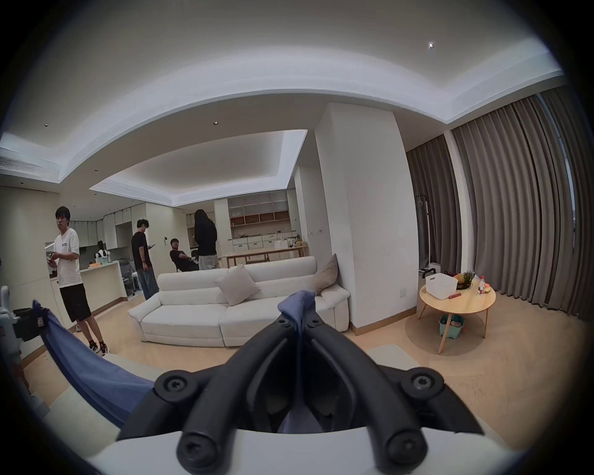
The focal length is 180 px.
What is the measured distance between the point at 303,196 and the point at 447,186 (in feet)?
8.88

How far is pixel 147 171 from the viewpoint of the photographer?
2.56 m

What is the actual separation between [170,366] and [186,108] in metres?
2.45

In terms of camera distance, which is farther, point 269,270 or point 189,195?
point 189,195

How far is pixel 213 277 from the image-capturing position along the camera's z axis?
2089mm

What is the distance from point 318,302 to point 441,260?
2422 millimetres

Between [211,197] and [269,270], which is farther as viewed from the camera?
[211,197]

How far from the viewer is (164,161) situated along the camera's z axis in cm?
246.7

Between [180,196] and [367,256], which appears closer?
[367,256]

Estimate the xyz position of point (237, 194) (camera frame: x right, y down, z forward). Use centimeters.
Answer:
(-182.3, -133.2, 512.0)

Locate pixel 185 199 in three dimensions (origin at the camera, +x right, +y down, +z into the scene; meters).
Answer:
(-3.675, -1.251, 5.016)

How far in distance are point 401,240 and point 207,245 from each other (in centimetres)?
260.4

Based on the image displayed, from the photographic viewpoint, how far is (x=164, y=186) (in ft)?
12.18

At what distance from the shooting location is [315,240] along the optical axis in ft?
11.68

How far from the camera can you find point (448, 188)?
2.08 m

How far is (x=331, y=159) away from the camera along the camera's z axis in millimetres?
1645

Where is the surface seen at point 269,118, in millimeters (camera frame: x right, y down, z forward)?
(-292, -1279, 1603)

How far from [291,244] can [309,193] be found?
1153 millimetres

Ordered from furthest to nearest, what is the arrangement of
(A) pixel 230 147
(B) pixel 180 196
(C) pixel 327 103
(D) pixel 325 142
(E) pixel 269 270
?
(B) pixel 180 196
(A) pixel 230 147
(E) pixel 269 270
(D) pixel 325 142
(C) pixel 327 103

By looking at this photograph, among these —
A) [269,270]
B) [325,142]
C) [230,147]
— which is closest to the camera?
[325,142]

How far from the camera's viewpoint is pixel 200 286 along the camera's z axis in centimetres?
207.0

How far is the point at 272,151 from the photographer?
323.3 cm

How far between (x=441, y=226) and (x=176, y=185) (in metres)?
6.11
